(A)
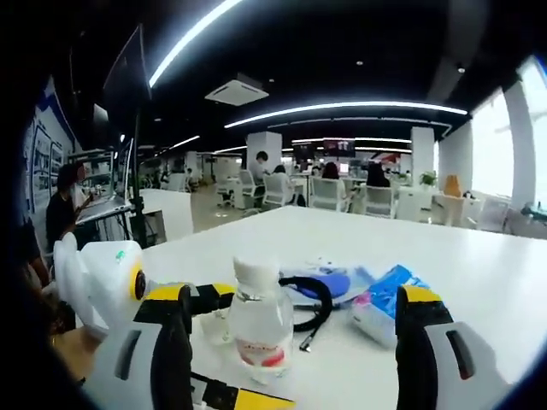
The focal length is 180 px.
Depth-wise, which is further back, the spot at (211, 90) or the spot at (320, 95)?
the spot at (320, 95)

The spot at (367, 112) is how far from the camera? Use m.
about 4.51 metres

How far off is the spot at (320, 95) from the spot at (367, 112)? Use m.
about 1.84 metres

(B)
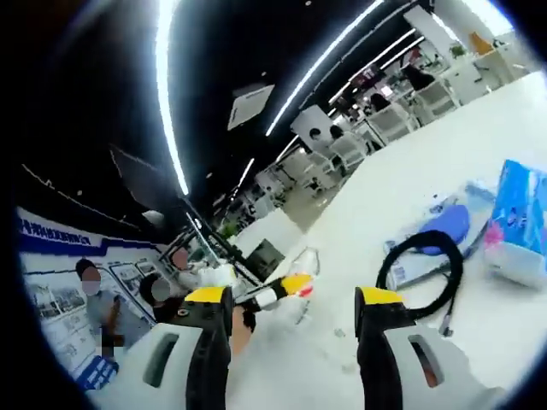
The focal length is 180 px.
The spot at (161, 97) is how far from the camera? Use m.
about 1.27 metres

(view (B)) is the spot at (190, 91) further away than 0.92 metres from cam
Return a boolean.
true

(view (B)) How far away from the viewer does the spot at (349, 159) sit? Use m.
about 3.29 metres

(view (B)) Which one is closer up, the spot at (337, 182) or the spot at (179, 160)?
the spot at (179, 160)

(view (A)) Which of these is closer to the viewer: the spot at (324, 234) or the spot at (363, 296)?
the spot at (363, 296)

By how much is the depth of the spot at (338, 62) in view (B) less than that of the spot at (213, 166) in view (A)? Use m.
1.55 metres

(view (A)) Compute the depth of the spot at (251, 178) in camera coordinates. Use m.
about 3.58 metres

